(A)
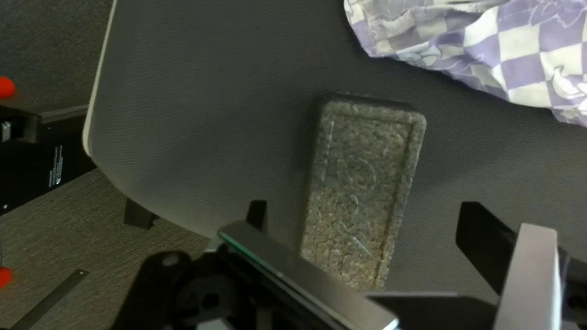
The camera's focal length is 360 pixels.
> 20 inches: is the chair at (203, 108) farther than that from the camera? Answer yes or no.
No.
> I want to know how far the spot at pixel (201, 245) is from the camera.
Roughly 43.3 inches.
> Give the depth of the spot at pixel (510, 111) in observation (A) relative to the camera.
Somewhere near 7.5 inches.
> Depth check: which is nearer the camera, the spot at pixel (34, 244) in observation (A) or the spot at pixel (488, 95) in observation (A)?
Pretty sure it's the spot at pixel (488, 95) in observation (A).
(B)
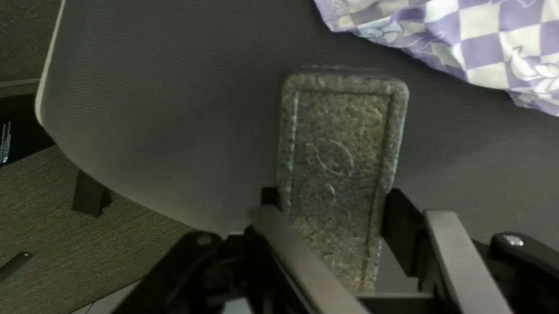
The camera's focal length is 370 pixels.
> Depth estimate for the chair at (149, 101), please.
Roughly 8.1 inches.
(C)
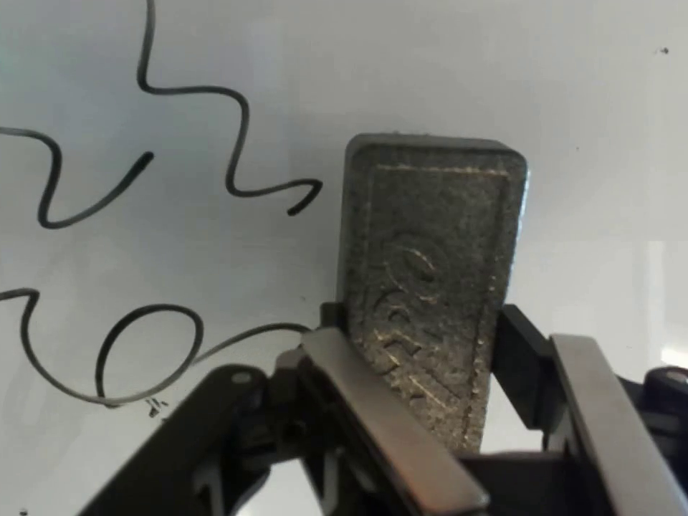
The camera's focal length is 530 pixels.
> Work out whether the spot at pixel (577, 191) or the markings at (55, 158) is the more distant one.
The spot at pixel (577, 191) is farther.
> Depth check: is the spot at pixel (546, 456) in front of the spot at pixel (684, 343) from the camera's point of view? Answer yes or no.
Yes.
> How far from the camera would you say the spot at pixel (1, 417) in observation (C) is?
7.9 inches from the camera.
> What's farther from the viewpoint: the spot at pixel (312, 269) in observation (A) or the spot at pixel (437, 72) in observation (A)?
The spot at pixel (437, 72) in observation (A).
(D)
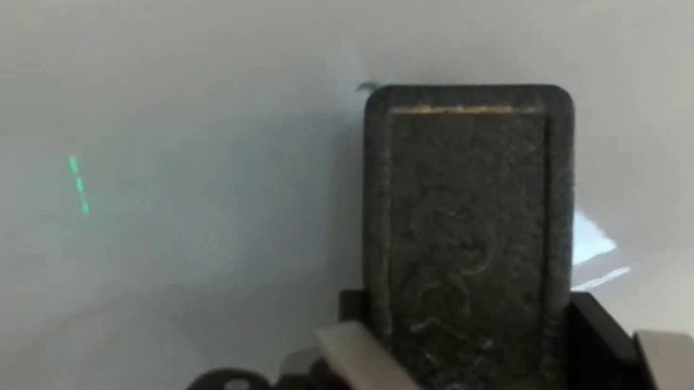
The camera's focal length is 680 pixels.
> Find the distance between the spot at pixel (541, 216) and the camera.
I'd estimate 6.2 inches.
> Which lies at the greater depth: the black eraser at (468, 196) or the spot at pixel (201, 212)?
I think the spot at pixel (201, 212).
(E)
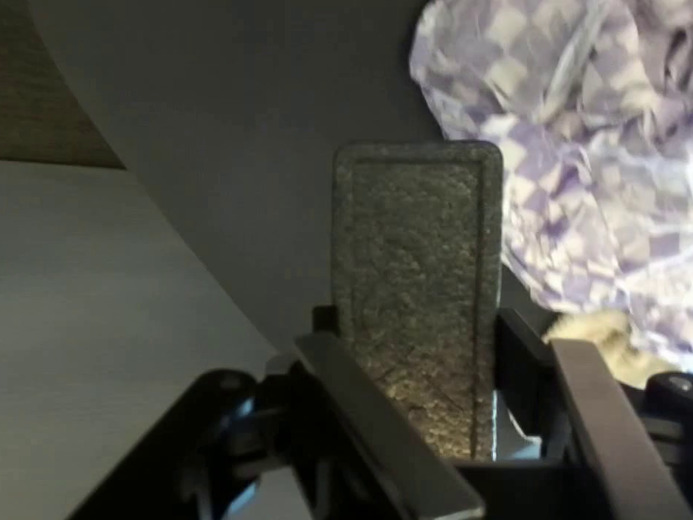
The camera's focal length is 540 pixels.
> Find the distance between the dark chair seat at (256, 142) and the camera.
It's 10.8 inches away.
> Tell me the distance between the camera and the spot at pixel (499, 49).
Maybe 9.8 inches.
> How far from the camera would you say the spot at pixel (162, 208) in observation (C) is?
Roughly 8.1 inches from the viewpoint.
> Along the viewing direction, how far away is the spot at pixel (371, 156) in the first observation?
The depth is 7.0 inches.
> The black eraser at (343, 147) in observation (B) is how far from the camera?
6.3 inches from the camera.
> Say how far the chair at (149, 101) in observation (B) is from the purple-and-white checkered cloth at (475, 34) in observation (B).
Roughly 6.5 inches in a straight line.
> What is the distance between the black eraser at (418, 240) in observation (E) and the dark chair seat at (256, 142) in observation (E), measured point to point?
Close to 5.8 inches.
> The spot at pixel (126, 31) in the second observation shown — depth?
Around 7.5 inches.
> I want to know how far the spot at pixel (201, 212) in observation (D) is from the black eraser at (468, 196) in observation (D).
Just about 3.4 inches.
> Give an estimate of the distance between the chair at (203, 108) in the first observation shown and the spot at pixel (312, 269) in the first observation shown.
5.2 inches or so.
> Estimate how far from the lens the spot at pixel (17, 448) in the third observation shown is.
Depth: 7.9 inches.
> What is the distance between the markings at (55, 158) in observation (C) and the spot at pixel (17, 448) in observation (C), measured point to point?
~4.5 inches
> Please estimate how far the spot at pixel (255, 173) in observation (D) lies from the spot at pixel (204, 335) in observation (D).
I get 2.0 inches.
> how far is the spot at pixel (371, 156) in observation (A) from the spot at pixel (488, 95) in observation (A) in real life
Roughly 2.9 inches.
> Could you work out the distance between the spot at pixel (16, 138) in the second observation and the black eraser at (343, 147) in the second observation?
That's roughly 21.4 inches.
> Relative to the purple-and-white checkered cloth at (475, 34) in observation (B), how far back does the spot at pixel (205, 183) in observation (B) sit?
I'd say 2.2 inches.
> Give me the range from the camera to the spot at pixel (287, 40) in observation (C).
Roughly 8.3 inches.
